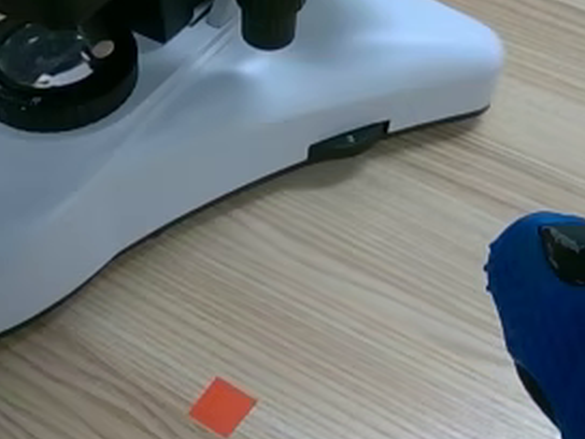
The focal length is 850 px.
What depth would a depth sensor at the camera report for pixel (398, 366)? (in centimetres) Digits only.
34.5
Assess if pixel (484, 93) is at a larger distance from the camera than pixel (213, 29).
Yes
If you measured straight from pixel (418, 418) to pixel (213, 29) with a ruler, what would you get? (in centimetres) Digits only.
17.9
